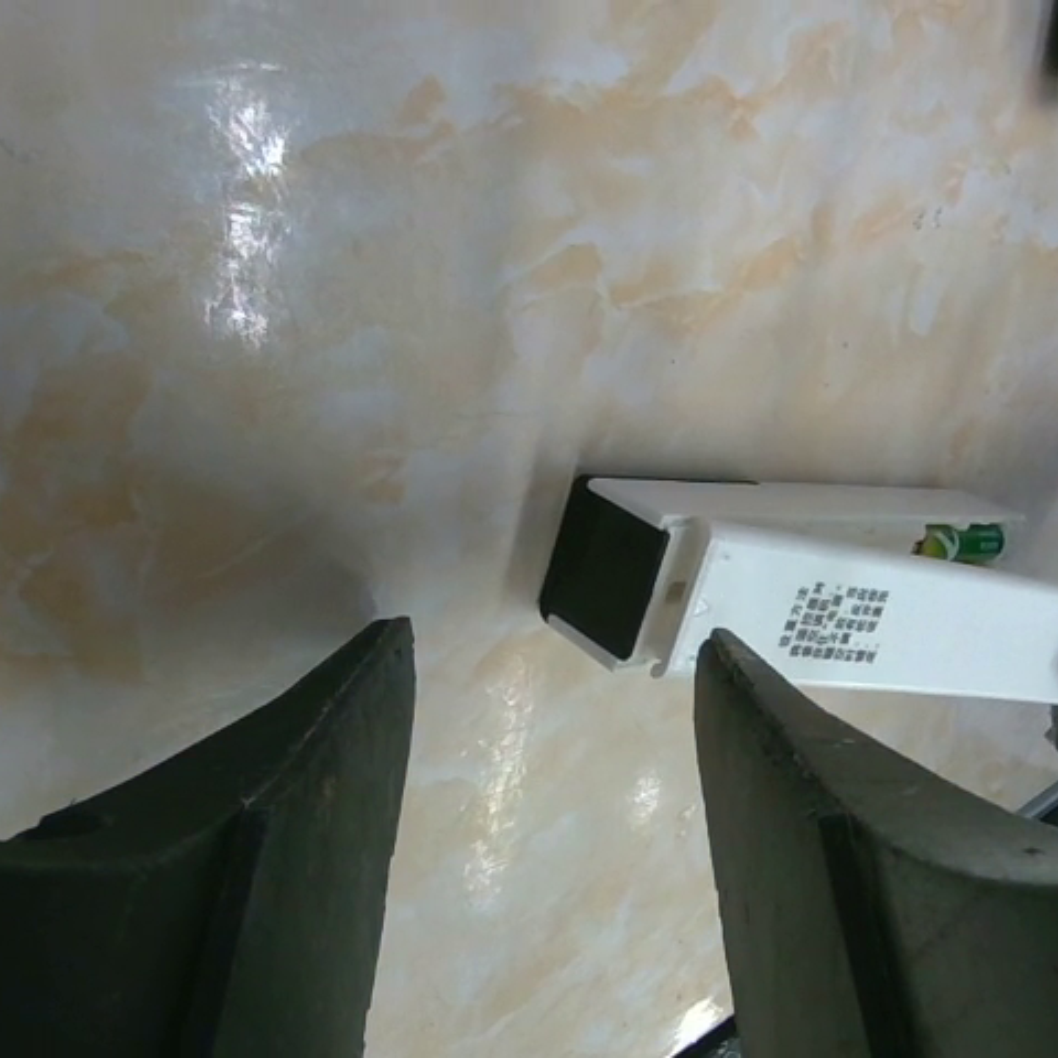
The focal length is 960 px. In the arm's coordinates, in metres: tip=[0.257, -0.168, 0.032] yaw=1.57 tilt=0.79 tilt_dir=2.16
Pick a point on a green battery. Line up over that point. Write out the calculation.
Green battery: at (975, 538)
Where the gripper would land: (467, 598)
Offset right in the picture ≈ 0.133 m
Offset up in the picture ≈ -0.021 m, after correcting for the viewing angle (in raw pixels, the point is above the landing spot)
Picture right, in the arm's axes = (cos(yaw), sin(yaw)) = (cos(1.57), sin(1.57)) = (0.001, 1.000)
Picture up, in the arm's axes = (-sin(yaw), cos(yaw)) = (-1.000, 0.001)
Move = offset right × picture right + offset up × picture up = 0.133 × (0.001, 1.000) + (-0.021) × (-1.000, 0.001) = (0.021, 0.133) m
Target = tip + move = (0.257, -0.168) + (0.021, 0.133) = (0.278, -0.035) m
Length of the move = √(0.021² + 0.133²) = 0.135 m
Lined up already (within 0.02 m)? 0.135 ≥ 0.02, so no
